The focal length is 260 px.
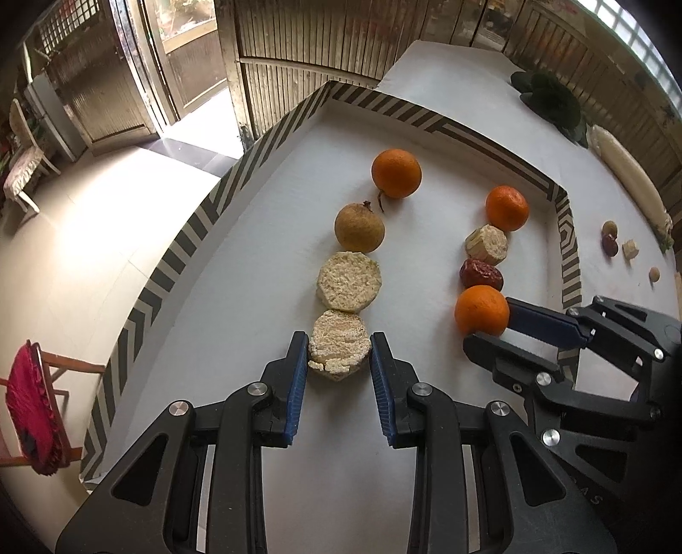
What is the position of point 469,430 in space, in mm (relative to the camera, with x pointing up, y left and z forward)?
(-47, -41, 64)

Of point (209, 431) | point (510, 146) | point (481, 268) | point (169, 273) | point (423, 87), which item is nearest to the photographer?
point (209, 431)

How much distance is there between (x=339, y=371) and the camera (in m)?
0.11

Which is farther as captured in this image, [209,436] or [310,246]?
[310,246]

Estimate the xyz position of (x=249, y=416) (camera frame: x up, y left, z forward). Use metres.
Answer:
(-0.041, 0.026, 0.067)

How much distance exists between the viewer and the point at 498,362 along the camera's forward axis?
0.10 m

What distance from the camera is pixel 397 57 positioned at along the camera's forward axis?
0.50 m

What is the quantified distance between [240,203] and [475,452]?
168 millimetres

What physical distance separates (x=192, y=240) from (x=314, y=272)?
0.223 feet

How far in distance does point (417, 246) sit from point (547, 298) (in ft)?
0.36

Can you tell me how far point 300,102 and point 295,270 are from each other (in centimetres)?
11.7

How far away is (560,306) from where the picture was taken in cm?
12.9

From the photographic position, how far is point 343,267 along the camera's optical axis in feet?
0.41

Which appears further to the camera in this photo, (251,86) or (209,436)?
(251,86)

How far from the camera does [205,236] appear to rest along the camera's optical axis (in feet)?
0.42

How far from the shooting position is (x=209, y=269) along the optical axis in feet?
0.46

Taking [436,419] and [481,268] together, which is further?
[481,268]

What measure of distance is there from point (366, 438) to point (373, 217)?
0.368ft

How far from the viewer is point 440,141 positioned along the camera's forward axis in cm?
17.8

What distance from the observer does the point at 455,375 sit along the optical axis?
12.7 cm

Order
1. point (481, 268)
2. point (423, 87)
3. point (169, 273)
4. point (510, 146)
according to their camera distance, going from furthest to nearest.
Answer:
point (423, 87) → point (510, 146) → point (481, 268) → point (169, 273)

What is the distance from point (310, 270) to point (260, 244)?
33mm

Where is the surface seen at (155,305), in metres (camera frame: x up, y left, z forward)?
(-0.013, 0.090, 0.106)
